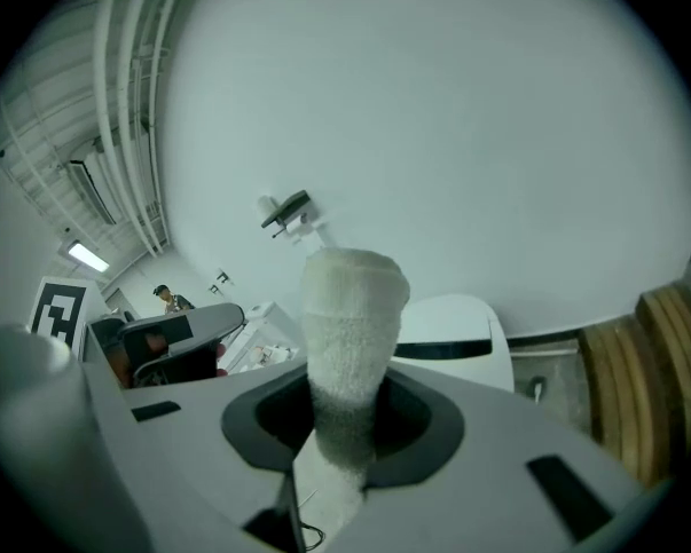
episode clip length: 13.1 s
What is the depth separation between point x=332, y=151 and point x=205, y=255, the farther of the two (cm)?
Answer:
140.8 cm
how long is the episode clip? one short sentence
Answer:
The episode clip is 13.1 s long.
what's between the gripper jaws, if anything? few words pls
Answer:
a fuzzy, whitish, roll-like object
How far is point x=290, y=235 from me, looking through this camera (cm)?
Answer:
86.4 cm
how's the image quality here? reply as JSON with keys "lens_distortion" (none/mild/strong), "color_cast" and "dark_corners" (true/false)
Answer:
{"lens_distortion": "strong", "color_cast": "green", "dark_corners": true}
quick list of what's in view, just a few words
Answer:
gripper, person, wall, ceiling pipes, ceiling light, black-and-white marker
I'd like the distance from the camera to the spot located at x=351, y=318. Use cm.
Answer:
6.9 cm
